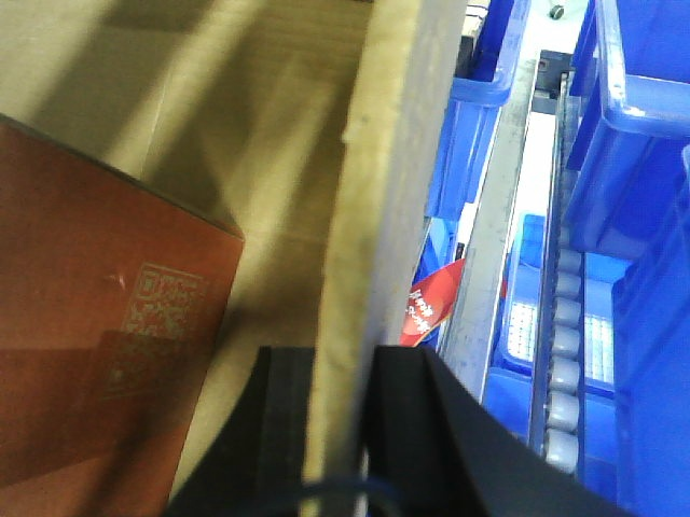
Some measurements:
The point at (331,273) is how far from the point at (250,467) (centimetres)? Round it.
~3 centimetres
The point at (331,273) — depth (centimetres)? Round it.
~8 centimetres
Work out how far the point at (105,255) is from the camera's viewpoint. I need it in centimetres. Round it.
~17 centimetres
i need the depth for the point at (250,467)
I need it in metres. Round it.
~0.08 metres
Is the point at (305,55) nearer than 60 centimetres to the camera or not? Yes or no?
yes
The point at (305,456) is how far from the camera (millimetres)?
~77 millimetres
